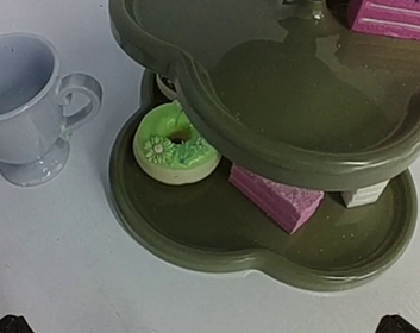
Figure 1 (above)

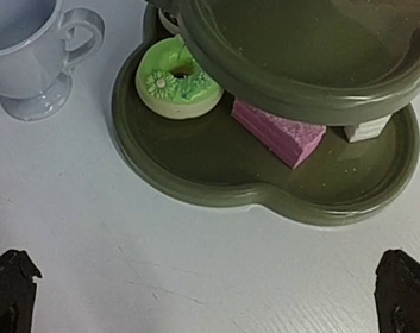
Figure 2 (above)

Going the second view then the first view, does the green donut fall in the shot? Yes.
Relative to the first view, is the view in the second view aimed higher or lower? Lower.
